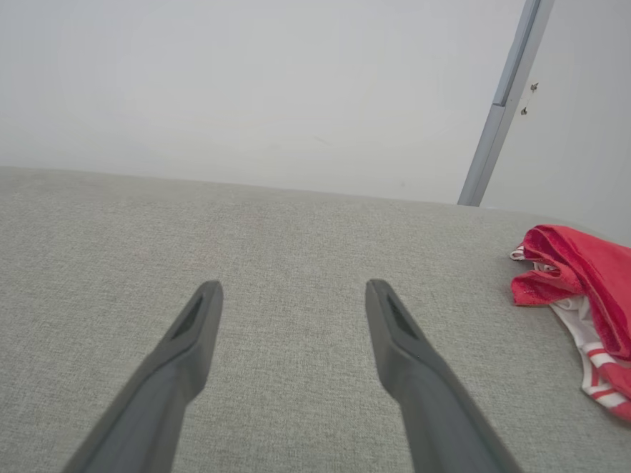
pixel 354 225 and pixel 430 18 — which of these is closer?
pixel 354 225

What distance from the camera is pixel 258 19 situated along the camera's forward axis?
1.606ft

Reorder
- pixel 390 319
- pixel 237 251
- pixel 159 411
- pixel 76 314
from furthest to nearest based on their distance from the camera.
1. pixel 237 251
2. pixel 76 314
3. pixel 390 319
4. pixel 159 411

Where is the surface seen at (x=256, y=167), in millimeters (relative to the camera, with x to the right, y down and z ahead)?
(-103, -121, 612)

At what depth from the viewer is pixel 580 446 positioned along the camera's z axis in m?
0.197

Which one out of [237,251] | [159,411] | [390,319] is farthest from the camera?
[237,251]

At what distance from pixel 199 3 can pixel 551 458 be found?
60.0cm

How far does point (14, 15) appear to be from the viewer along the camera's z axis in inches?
18.15

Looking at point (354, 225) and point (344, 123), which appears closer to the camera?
point (354, 225)

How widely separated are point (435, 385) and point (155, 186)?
0.392 meters

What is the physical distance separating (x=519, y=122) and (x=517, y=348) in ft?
1.614

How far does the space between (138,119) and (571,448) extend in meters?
0.639

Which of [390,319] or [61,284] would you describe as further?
[61,284]

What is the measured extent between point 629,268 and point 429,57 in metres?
0.401

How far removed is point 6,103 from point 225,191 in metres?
0.462

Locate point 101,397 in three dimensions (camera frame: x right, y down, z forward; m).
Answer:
(-0.117, 0.089, 0.184)

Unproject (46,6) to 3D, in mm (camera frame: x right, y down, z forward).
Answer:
(-390, -336, 458)

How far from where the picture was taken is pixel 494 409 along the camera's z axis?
0.209 m

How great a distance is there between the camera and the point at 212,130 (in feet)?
1.876

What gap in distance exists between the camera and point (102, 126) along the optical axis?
0.558 m

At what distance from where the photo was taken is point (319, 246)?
316mm

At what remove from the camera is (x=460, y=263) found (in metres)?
0.323

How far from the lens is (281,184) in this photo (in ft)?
2.074
